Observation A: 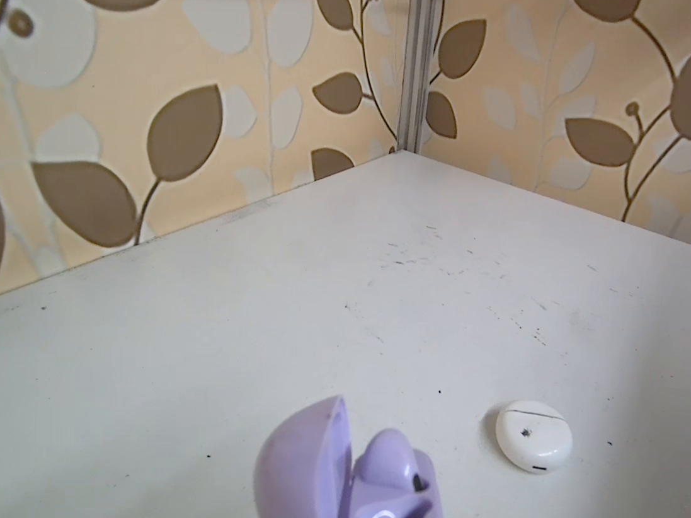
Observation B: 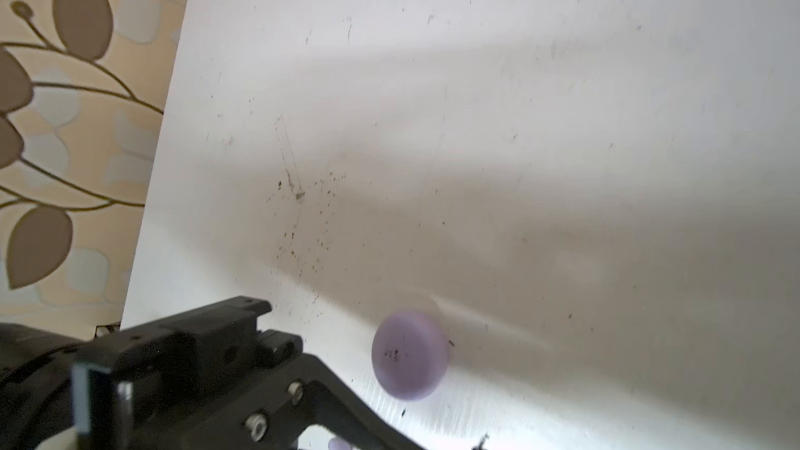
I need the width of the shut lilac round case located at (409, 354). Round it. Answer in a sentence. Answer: The shut lilac round case located at (409, 354) is roughly 2 in across.
